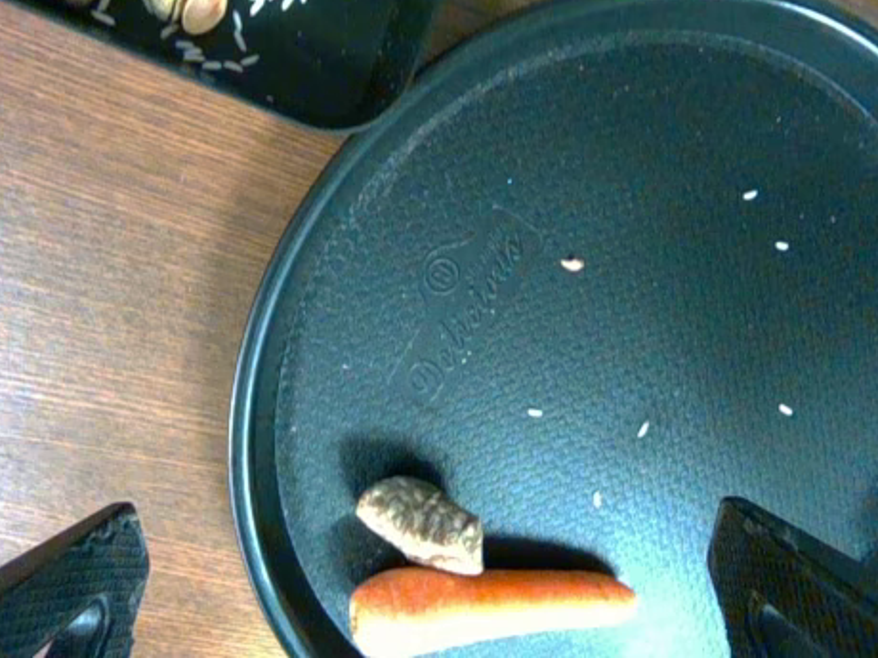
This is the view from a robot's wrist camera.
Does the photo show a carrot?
yes
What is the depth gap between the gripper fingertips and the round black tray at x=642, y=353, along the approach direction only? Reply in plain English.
In the gripper's forward direction, the gap from the tips to the round black tray at x=642, y=353 measures 16.7 centimeters.
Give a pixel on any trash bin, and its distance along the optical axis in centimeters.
The camera can't see the trash bin from here.
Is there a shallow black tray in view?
yes
